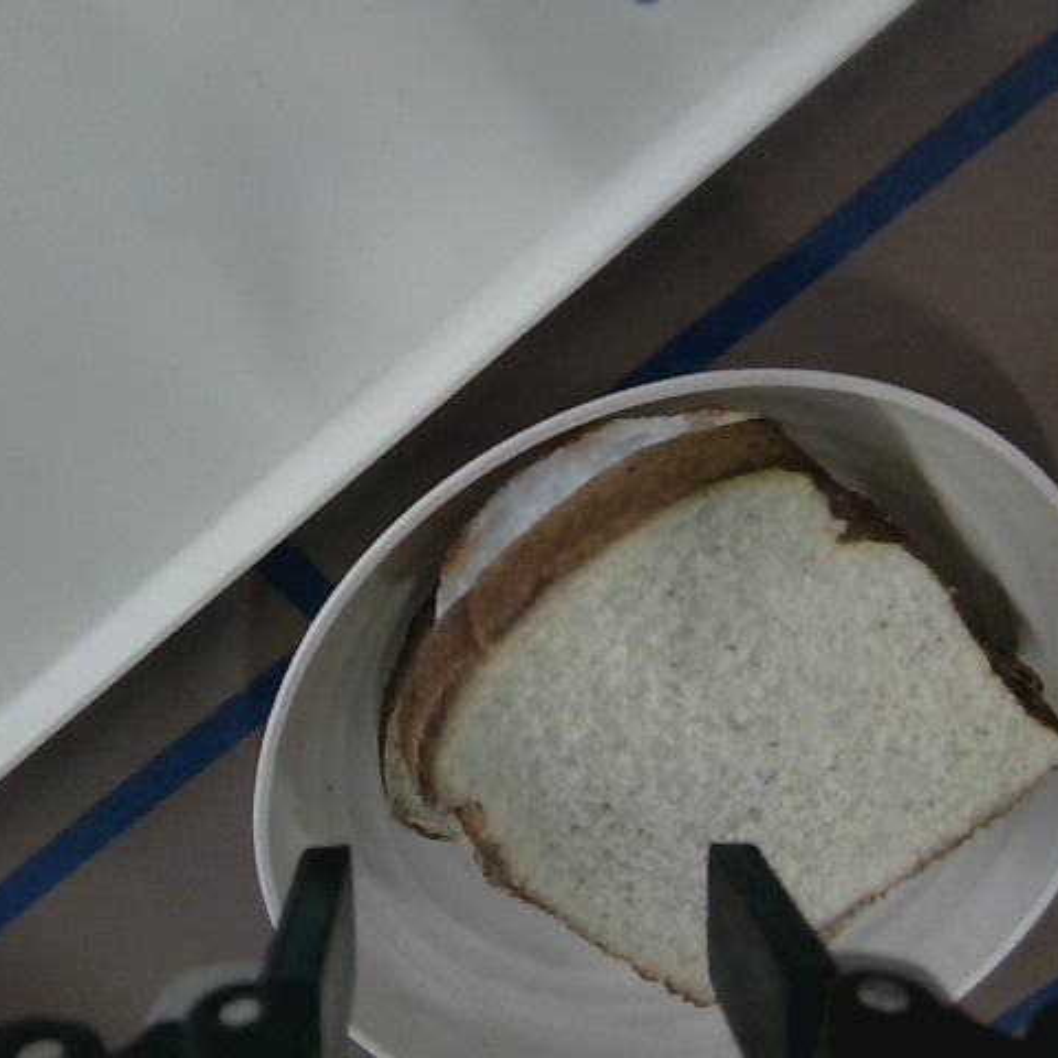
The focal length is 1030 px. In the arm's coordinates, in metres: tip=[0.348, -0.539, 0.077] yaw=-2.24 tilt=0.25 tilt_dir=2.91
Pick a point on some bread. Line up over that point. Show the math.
Bread: pixel (715, 651)
Going straight down, the gripper lands at: (494, 774)
Gap right in the picture ≈ 0.041 m
Gap up in the picture ≈ 0.024 m
Picture right, in the arm's axes = (cos(yaw), sin(yaw)) = (cos(-2.24), sin(-2.24)) = (-0.620, -0.784)
Picture up, in the arm's axes = (-sin(yaw), cos(yaw)) = (0.784, -0.620)
Move = gap right × picture right + gap up × picture up = 0.041 × (-0.620, -0.784) + 0.024 × (0.784, -0.620) = (-0.007, -0.047) m
Goal = tip + move = (0.348, -0.539) + (-0.007, -0.047) = (0.341, -0.586) m
Distance to move = √((-0.007)² + (-0.047)²) = 0.048 m
Already lined up (within 0.02 m)? 0.048 ≥ 0.02, so no
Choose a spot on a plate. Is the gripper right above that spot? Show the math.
Plate: pixel (470, 970)
Going straight down, the gripper lands at: (494, 774)
Gap right in the picture ≈ 0.000 m
Gap up in the picture ≈ -0.083 m
Picture right, in the arm's axes = (cos(yaw), sin(yaw)) = (cos(-2.24), sin(-2.24)) = (-0.620, -0.784)
Picture up, in the arm's axes = (-sin(yaw), cos(yaw)) = (0.784, -0.620)
Move = gap right × picture right + gap up × picture up = 0.000 × (-0.620, -0.784) + (-0.083) × (0.784, -0.620) = (-0.065, 0.051) m
Goal = tip + move = (0.348, -0.539) + (-0.065, 0.051) = (0.283, -0.488) m
Distance to move = √((-0.065)² + 0.051²) = 0.083 m
Lined up (within 0.02 m)? 0.083 ≥ 0.02, so no
